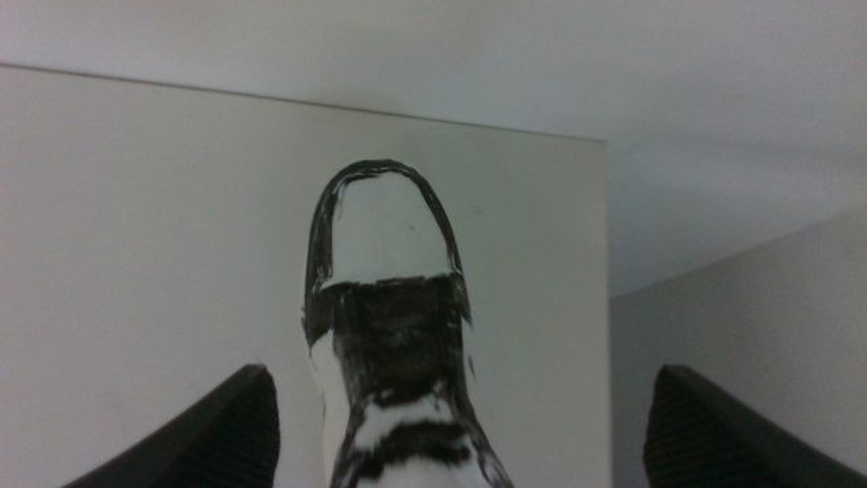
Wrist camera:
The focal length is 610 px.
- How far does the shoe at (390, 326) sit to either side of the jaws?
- left 1.7 cm
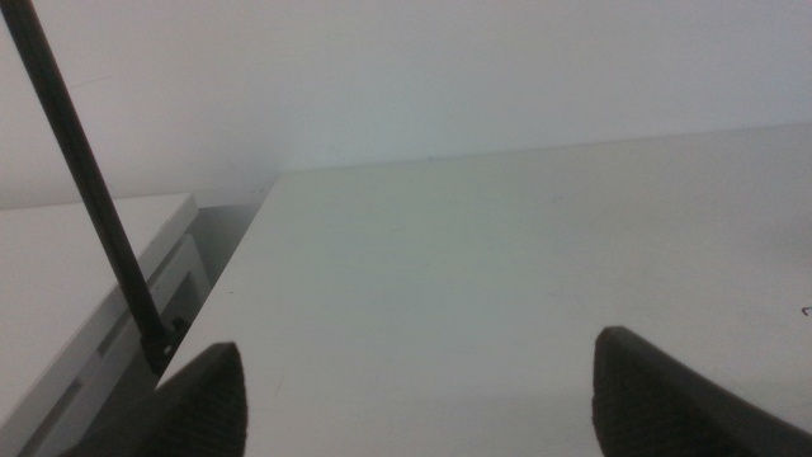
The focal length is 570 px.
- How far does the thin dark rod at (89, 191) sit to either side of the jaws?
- left 24.0 cm
